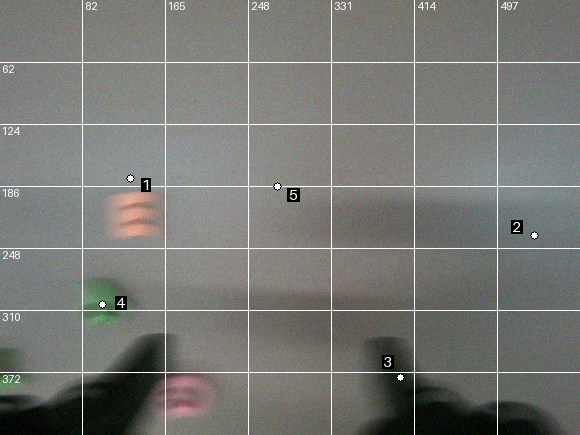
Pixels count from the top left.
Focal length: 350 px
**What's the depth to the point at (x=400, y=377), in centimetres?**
11.7cm

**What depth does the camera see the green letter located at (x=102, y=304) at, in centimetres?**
26.5cm

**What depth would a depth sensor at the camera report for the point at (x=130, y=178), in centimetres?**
25.7cm

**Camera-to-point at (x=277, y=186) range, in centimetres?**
25.3cm

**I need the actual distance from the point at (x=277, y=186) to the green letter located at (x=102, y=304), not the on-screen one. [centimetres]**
16.0cm

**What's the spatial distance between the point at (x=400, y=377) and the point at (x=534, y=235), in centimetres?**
19.6cm

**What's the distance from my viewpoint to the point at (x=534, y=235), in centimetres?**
24.9cm

